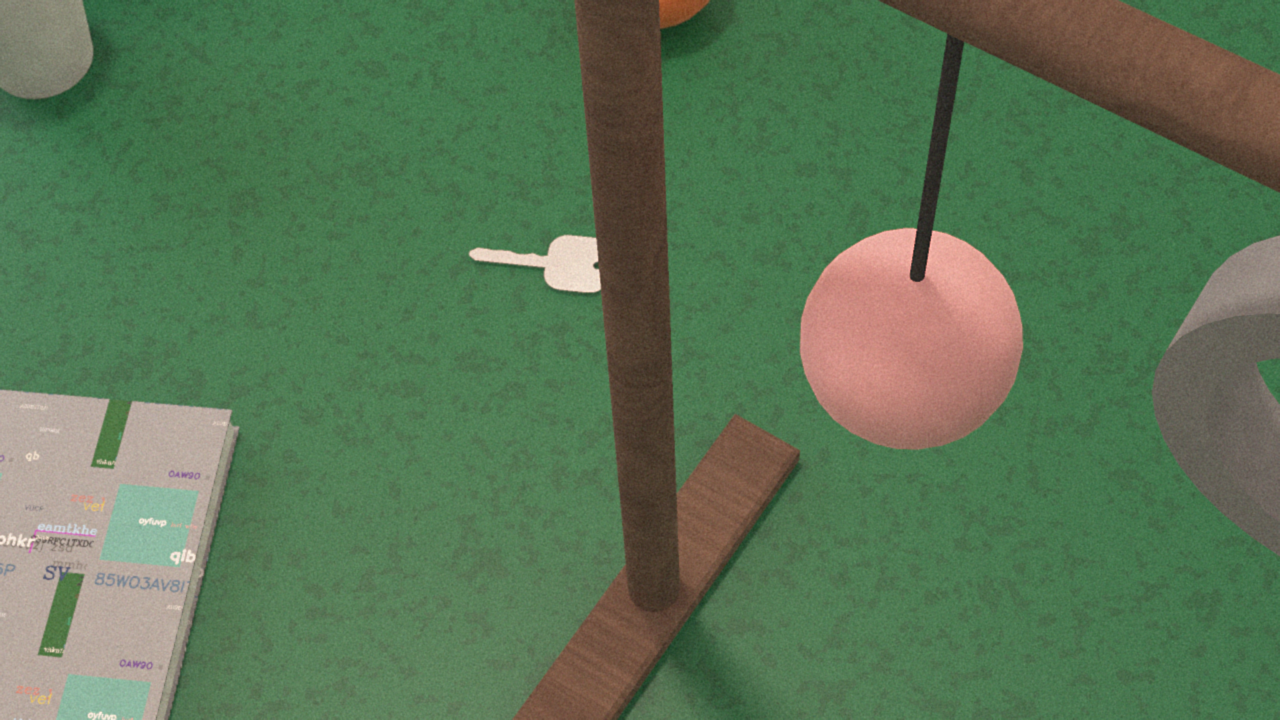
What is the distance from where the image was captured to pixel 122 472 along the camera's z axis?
781mm

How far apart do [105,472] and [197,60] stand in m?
0.215

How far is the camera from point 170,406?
2.609ft

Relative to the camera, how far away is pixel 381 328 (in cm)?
82.8

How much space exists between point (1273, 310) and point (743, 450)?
384mm

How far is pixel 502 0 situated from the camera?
35.97 inches

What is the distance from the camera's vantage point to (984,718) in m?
0.736

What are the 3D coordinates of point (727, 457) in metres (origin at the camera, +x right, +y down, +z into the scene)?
(0.034, 0.038, 0.780)

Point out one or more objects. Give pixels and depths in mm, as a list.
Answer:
- ball [911,340]: 474 mm

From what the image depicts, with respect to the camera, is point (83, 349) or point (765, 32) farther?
point (765, 32)

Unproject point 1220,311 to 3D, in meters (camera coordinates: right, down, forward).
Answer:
(0.122, -0.010, 0.424)

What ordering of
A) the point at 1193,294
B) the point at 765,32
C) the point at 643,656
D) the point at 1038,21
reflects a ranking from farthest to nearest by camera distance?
1. the point at 765,32
2. the point at 1193,294
3. the point at 643,656
4. the point at 1038,21

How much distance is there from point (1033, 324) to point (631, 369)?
28.0 centimetres

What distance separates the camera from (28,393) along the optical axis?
2.626 ft

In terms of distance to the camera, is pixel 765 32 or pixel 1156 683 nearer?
pixel 1156 683

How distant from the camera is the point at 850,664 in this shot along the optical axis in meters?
0.748

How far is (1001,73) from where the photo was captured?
2.900 ft

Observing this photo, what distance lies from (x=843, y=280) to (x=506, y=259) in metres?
0.369
